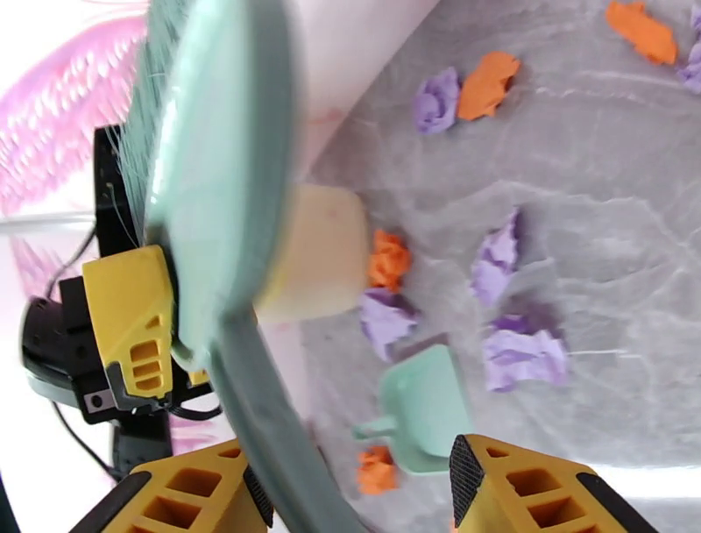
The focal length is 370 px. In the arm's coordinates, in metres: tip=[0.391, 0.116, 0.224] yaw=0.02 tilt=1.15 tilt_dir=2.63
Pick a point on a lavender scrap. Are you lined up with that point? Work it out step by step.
Lavender scrap: pixel (388, 317)
Spot straight below the gripper: (645, 338)
Gap right in the image: about -0.306 m
Gap up in the image: about -0.009 m, after correcting for the viewing angle (in raw pixels, the point is above the landing spot)
Image right, in the arm's axes = (cos(yaw), sin(yaw)) = (cos(0.02), sin(0.02)) = (1.000, 0.020)
Image up, in the arm's axes = (-sin(yaw), cos(yaw)) = (-0.020, 1.000)
Move = gap right * image right + gap up * image up = -0.306 * (1.000, 0.020) + (-0.009) * (-0.020, 1.000) = (-0.306, -0.015) m
New position = tip + move = (0.391, 0.116) + (-0.306, -0.015) = (0.085, 0.101) m
Distance to move = sqrt((-0.306)^2 + (-0.015)^2) = 0.306 m
Lined up (within 0.02 m)? 0.306 >= 0.02, so no
